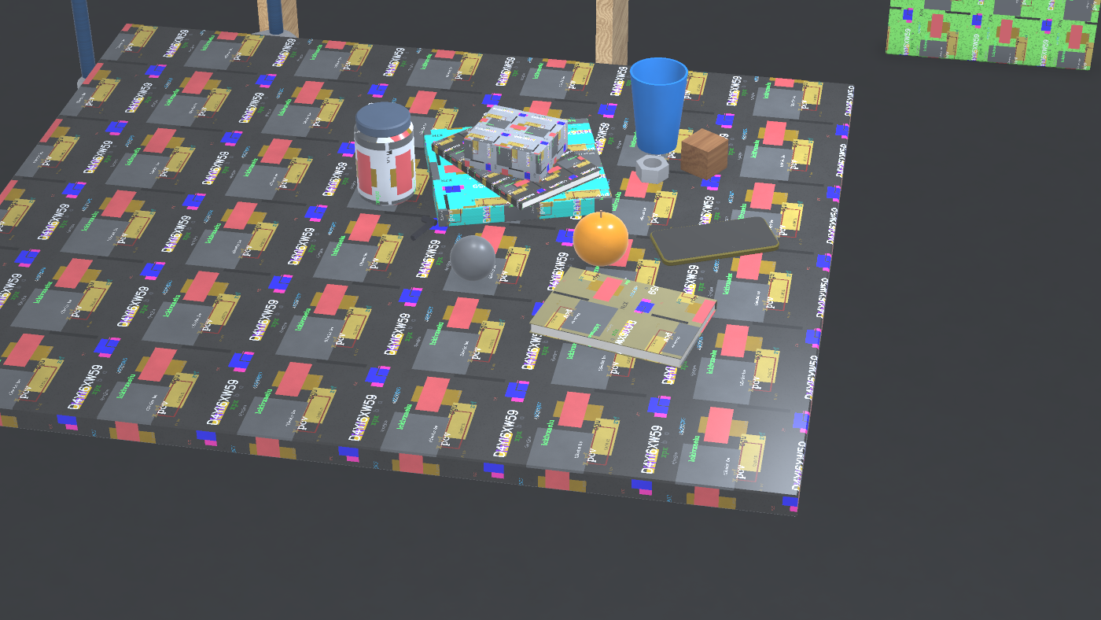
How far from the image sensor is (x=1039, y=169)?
4696 mm

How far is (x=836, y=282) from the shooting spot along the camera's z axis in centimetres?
434.0

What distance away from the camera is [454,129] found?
2.947 meters

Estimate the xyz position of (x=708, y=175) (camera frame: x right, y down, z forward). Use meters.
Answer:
(0.211, -0.180, 2.881)

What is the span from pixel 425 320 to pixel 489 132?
1.085 ft

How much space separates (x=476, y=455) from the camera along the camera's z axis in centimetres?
240.7

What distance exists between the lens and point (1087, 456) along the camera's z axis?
3882mm

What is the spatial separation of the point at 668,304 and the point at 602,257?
114mm

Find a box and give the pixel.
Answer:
[516,143]

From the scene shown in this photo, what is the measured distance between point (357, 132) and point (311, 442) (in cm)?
52.3

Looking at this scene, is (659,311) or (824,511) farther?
(824,511)

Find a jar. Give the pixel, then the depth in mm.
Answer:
(384, 153), 2781 mm

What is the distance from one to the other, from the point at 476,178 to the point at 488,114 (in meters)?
0.095

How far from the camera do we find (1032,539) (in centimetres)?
369.9

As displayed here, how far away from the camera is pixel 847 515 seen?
12.307 feet

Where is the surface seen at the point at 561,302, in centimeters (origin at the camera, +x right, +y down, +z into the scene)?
(1.3, -0.9, 262.5)

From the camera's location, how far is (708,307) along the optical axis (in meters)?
2.616

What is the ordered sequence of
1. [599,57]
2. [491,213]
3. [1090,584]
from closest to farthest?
[491,213] < [1090,584] < [599,57]

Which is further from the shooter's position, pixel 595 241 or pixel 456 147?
pixel 456 147
